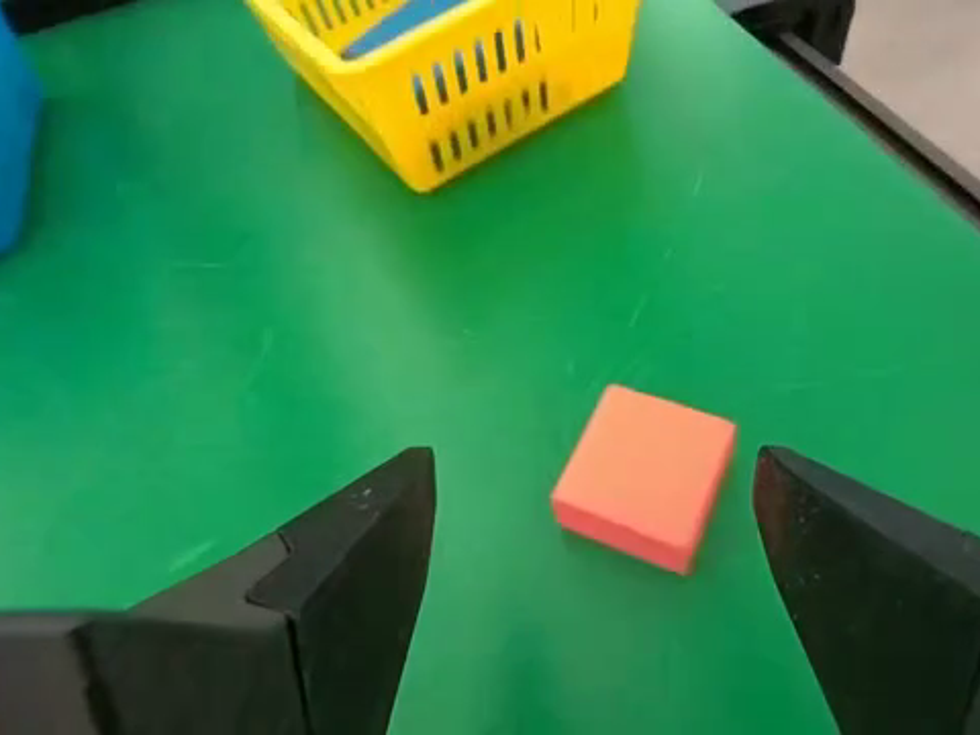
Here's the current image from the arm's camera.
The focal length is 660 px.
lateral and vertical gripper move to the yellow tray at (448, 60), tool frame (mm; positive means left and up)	(36, 76)
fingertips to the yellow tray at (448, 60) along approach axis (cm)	11.9
